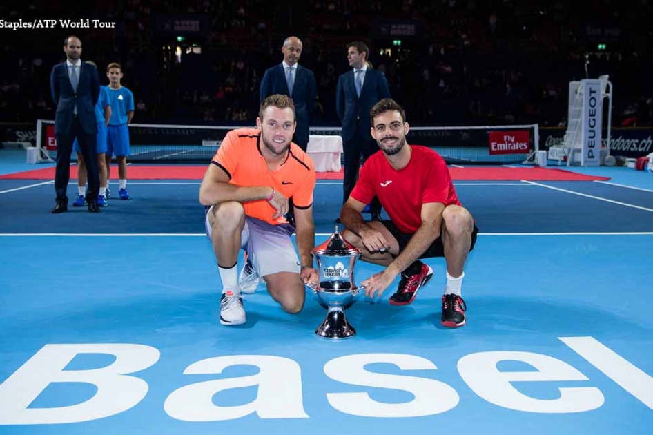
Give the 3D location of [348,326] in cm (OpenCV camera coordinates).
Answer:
(13, 62, 391)

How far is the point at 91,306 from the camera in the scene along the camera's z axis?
176 inches

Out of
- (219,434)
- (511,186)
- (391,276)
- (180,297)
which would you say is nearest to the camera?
(219,434)

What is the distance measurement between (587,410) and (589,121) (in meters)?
15.7

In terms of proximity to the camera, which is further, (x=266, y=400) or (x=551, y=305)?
(x=551, y=305)

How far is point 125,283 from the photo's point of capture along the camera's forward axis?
16.7 ft

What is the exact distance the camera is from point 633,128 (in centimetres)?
1927

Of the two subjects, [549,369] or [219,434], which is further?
[549,369]

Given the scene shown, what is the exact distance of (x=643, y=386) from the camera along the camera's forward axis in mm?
3102

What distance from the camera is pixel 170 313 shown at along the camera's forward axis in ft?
14.2

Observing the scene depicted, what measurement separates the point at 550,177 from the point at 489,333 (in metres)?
11.0

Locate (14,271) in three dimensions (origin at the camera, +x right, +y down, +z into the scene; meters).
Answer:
(-2.48, 0.43, 5.45)

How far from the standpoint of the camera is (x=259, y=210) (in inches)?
185

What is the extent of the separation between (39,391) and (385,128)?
2.44 metres

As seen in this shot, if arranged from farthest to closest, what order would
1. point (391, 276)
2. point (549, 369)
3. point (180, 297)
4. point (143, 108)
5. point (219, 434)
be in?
point (143, 108)
point (180, 297)
point (391, 276)
point (549, 369)
point (219, 434)

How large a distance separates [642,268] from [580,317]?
5.69 feet

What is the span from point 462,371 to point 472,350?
1.17 feet

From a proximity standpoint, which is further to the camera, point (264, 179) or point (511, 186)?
point (511, 186)

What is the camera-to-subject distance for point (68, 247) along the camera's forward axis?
644 centimetres

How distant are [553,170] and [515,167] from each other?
1200mm

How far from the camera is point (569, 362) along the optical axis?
11.2 feet

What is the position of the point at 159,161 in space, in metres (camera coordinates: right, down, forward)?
(-4.28, -1.45, 17.61)

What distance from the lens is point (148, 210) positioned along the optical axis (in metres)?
9.07
